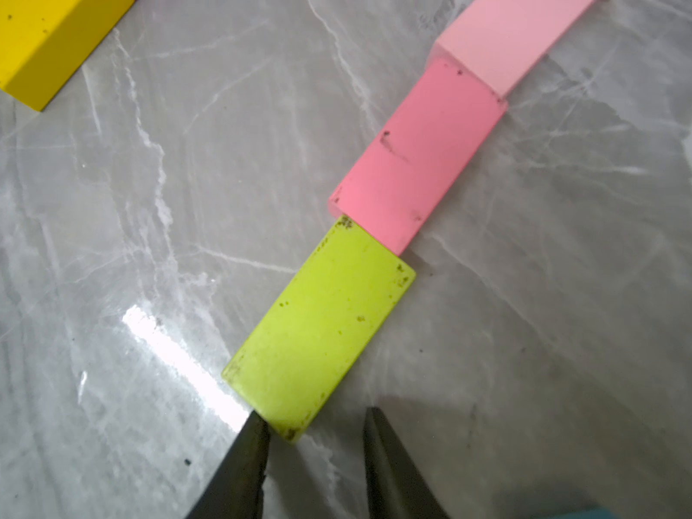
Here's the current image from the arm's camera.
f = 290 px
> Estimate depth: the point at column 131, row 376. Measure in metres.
0.098 m
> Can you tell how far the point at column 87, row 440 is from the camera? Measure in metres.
0.094 m
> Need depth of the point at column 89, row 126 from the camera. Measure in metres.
0.108 m
